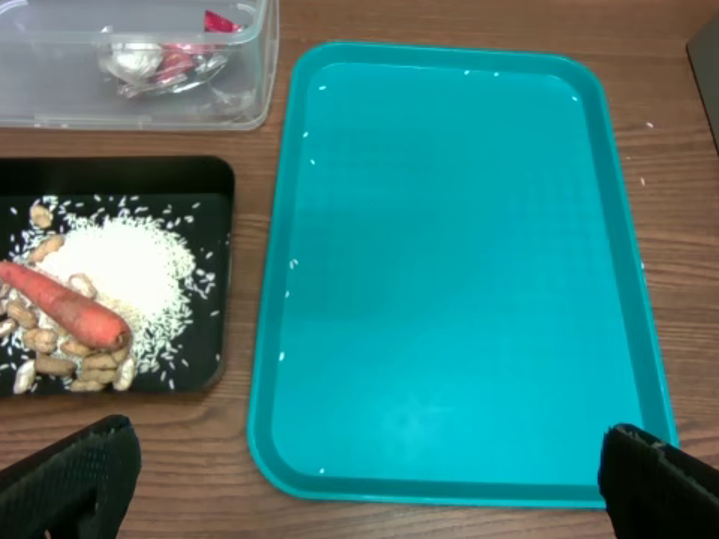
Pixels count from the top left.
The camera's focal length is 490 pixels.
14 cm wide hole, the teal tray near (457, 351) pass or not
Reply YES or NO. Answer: NO.
